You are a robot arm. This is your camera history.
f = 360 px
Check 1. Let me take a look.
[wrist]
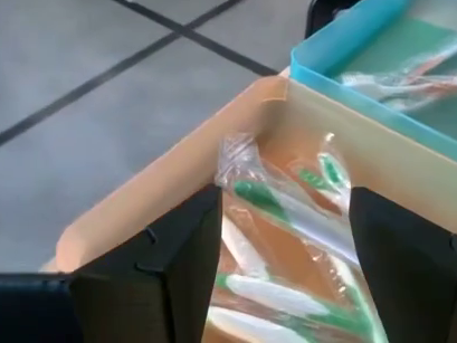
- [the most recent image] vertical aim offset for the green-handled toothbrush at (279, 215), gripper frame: Down 7.4 cm.
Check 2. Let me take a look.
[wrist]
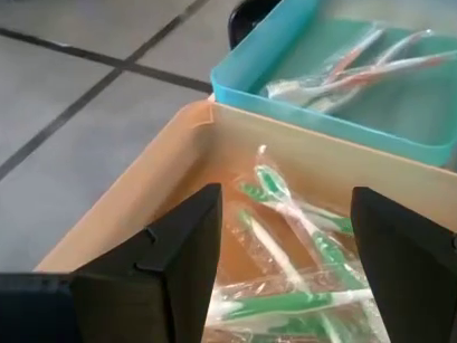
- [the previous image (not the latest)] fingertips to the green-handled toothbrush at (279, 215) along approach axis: 12.0 cm.
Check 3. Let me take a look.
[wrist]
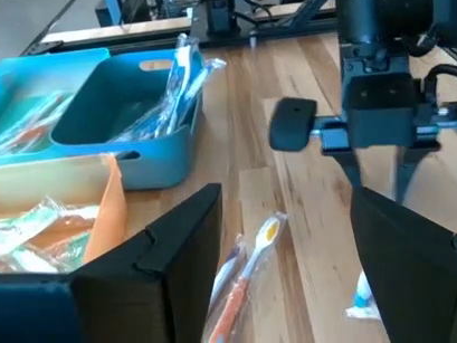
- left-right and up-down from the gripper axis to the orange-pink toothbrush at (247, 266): Left 1.7 cm, down 15.4 cm.
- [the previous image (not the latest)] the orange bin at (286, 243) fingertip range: 14.4 cm.
